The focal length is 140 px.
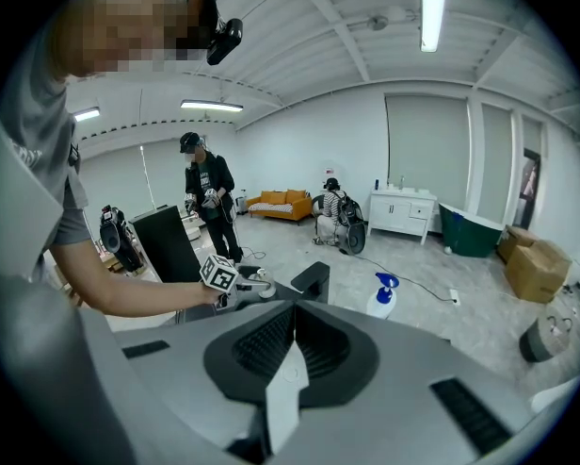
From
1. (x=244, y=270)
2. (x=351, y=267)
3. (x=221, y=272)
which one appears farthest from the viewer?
(x=351, y=267)

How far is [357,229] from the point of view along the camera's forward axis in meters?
1.802

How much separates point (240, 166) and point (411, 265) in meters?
4.728

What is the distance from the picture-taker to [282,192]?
3.376 meters

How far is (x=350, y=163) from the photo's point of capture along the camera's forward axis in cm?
238.5

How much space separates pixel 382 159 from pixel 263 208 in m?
2.718

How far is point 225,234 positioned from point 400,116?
10.621ft

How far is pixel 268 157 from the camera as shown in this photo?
134.36 inches

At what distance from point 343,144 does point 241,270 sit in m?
2.815

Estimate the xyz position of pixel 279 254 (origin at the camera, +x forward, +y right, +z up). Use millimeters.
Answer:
(2091, -161, -321)

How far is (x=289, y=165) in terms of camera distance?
10.382 feet

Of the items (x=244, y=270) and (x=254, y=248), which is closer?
(x=244, y=270)

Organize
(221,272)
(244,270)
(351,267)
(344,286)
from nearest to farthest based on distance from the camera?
(221,272) → (244,270) → (344,286) → (351,267)

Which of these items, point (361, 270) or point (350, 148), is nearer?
point (361, 270)

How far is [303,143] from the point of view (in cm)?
275.6

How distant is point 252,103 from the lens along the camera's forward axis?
2512 mm

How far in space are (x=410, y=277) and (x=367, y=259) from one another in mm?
566

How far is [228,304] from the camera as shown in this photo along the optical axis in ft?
1.285

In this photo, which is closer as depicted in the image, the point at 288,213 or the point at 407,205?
the point at 407,205

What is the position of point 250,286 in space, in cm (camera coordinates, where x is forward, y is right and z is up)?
(40.9, -11.8, -16.2)

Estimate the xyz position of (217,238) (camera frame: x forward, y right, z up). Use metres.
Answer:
(1.596, -0.854, -0.066)

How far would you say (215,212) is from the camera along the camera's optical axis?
1.424 m

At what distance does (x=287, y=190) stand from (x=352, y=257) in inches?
86.94
